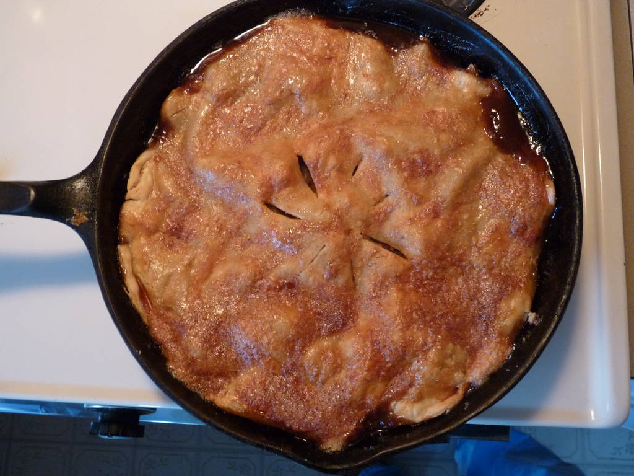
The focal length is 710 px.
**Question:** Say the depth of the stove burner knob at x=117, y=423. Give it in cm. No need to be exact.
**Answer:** 51 centimetres

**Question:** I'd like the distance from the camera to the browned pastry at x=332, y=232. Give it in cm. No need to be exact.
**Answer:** 42 centimetres

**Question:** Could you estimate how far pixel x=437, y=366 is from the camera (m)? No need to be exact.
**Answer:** 0.42 metres

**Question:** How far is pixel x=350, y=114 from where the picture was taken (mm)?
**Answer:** 439 millimetres

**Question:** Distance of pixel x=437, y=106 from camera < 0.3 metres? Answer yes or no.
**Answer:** no

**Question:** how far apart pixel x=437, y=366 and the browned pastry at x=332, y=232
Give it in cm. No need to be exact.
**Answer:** 10 centimetres

